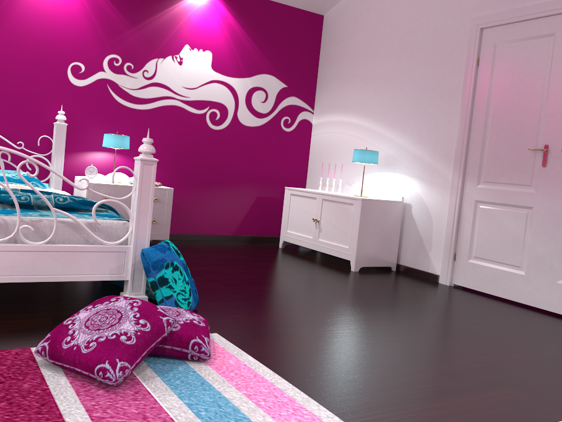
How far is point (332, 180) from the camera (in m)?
5.262
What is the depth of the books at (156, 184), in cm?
481.7
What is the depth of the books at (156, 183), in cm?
480.2
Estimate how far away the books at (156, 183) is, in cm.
480.9
